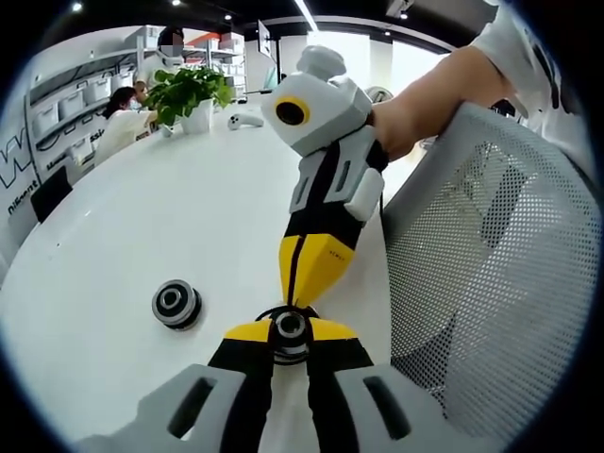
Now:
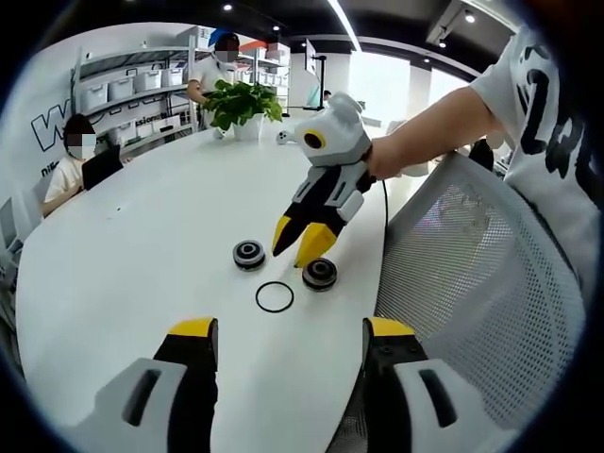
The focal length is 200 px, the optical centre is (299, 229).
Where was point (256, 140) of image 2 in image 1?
[207, 130]
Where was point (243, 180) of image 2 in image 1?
[183, 180]
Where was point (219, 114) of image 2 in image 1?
[162, 109]
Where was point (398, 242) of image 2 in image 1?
[403, 238]
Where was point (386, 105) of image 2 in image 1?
hidden
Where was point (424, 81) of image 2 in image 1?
[385, 54]
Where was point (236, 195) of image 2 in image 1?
[171, 203]
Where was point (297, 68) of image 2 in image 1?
[253, 55]
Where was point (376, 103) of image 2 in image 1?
hidden
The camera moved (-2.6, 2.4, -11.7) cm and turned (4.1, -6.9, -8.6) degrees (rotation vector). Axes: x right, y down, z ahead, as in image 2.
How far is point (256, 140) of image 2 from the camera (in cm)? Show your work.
Same point in image 1: (207, 130)
Lens distortion: too large to triangulate
Estimated depth ≈ 83.0 cm
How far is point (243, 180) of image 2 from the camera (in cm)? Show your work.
Same point in image 1: (183, 180)
Lens distortion: too large to triangulate
Estimated depth ≈ 47.0 cm
